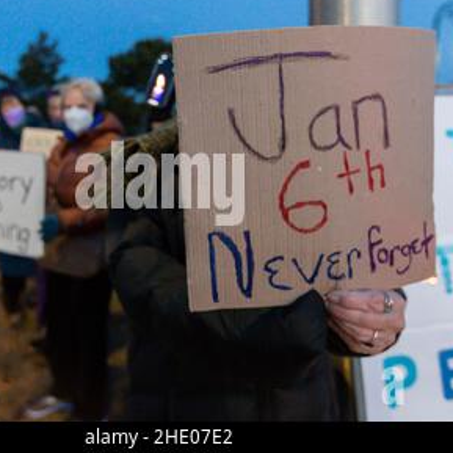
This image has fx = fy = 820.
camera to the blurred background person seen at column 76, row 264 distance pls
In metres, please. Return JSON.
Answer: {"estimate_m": 3.981}
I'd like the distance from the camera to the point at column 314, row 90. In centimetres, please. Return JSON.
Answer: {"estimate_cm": 237.0}
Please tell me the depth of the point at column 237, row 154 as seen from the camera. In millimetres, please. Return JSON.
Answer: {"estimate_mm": 2388}
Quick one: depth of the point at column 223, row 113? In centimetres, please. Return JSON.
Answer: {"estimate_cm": 238.1}
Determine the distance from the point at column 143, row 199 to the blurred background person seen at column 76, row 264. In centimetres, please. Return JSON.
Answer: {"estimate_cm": 125.9}
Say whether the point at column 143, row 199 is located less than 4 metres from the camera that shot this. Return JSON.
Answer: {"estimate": true}
